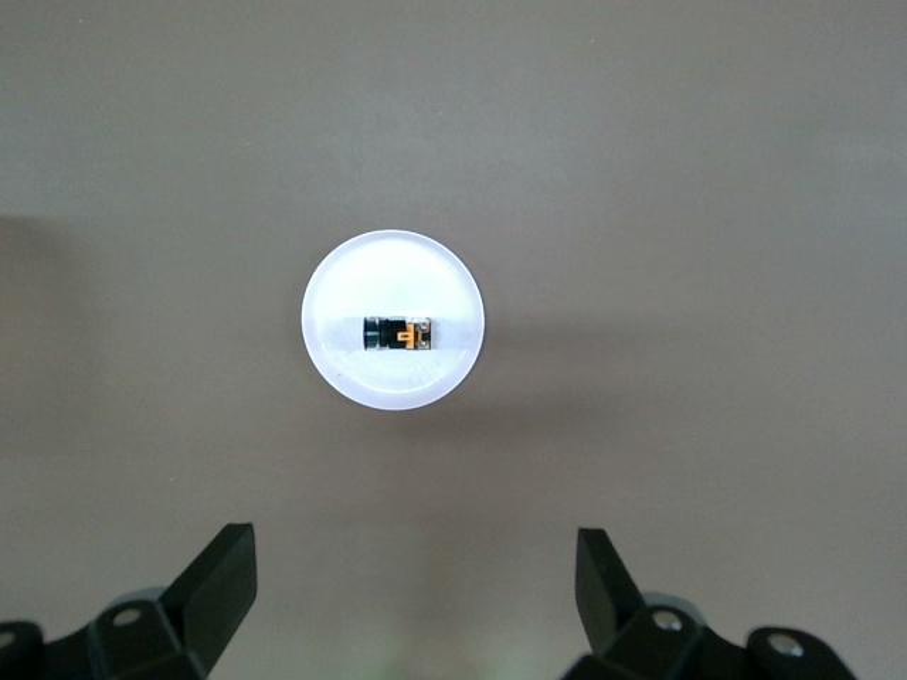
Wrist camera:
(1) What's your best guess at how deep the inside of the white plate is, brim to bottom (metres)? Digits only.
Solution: 0.015
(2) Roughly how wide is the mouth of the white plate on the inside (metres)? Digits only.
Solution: 0.175
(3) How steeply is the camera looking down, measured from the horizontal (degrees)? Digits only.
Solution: 79
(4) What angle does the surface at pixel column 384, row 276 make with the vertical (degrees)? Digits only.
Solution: 89
